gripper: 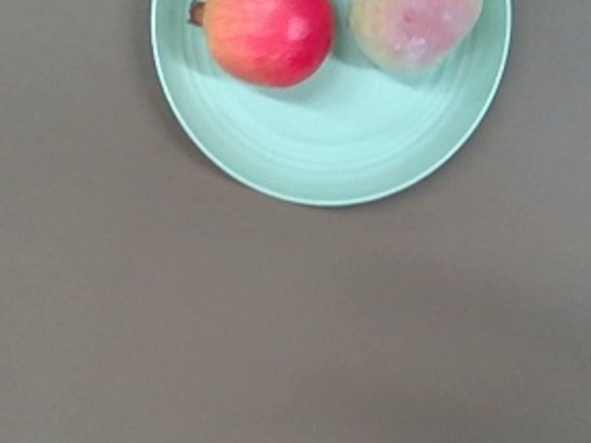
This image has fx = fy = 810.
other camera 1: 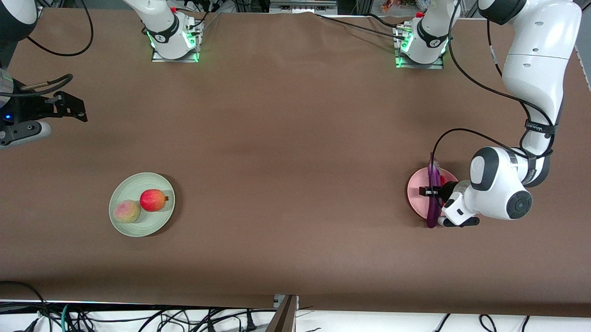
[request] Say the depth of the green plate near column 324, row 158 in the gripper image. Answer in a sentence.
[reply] The camera is 21.5 inches from the green plate near column 324, row 158 in the gripper image.
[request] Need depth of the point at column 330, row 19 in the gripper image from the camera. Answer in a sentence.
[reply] The point at column 330, row 19 in the gripper image sits about 18.4 inches away.
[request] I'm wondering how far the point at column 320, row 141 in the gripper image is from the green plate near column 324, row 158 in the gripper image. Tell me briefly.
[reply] ~0.5 inches
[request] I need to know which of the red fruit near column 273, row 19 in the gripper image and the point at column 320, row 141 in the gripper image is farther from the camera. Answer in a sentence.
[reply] The point at column 320, row 141 in the gripper image is more distant.
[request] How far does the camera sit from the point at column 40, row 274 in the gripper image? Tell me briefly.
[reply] 22.4 inches.
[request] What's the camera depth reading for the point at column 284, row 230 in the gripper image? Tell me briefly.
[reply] About 22.2 inches.
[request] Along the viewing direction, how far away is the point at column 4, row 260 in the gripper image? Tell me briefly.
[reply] That's 22.3 inches.
